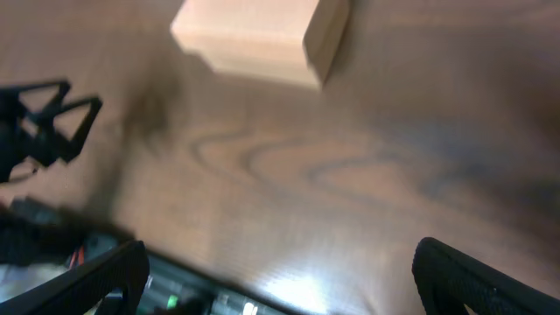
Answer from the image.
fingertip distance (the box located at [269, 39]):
10.9 inches
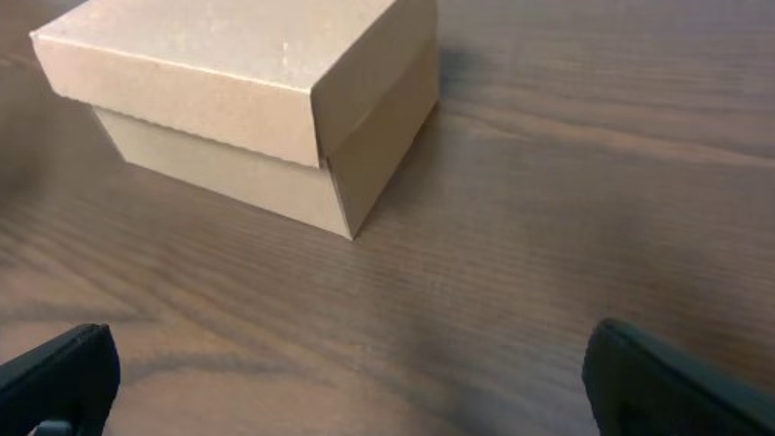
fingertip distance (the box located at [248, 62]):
6.5 inches
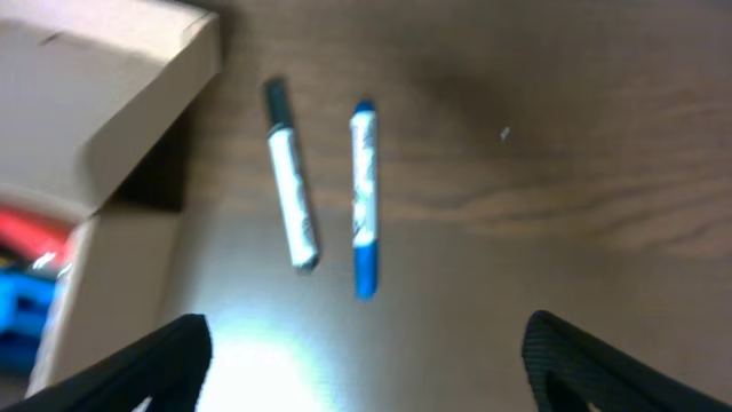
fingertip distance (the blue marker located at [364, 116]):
7.8 inches
